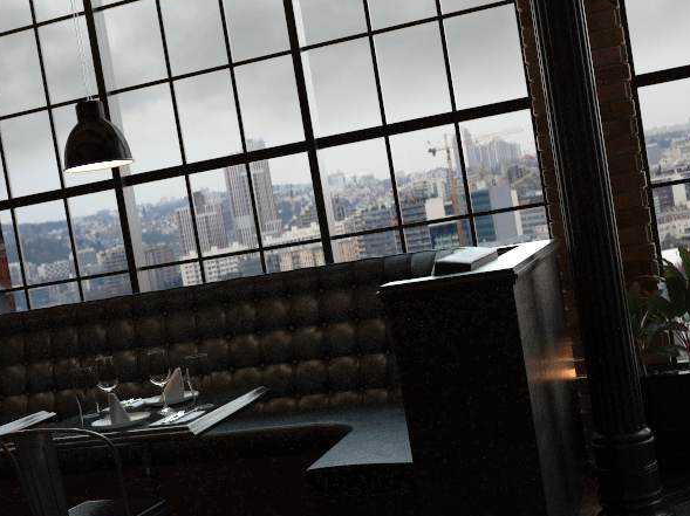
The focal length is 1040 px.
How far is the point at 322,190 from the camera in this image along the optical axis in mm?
5826

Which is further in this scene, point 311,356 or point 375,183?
point 375,183

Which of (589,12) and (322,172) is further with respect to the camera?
(322,172)

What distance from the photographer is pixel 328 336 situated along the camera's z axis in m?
5.29

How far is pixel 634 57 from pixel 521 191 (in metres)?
0.87

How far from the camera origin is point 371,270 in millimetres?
5225

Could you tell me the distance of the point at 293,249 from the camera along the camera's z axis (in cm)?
597

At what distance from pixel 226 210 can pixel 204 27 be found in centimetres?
106

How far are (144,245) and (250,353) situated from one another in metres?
1.23

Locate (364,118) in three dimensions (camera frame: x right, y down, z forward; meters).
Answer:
(0.11, -0.77, 5.81)

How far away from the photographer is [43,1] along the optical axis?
6293 mm

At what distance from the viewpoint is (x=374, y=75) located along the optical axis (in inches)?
228

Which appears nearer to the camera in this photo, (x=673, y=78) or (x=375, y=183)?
(x=673, y=78)

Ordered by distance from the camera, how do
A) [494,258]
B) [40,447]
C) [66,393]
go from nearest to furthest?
[40,447]
[494,258]
[66,393]

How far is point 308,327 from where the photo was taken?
534cm

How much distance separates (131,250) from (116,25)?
1.35 m

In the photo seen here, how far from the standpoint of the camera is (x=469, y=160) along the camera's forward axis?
568cm

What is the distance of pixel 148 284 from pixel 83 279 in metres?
0.44

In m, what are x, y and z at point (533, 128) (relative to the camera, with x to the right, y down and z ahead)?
(0.97, -0.67, 5.49)

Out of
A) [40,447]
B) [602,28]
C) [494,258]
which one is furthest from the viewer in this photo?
[602,28]

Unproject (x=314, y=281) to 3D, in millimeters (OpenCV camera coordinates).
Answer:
(-159, 122, 5355)

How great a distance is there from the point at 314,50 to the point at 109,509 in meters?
2.99

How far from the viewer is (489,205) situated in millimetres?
5664
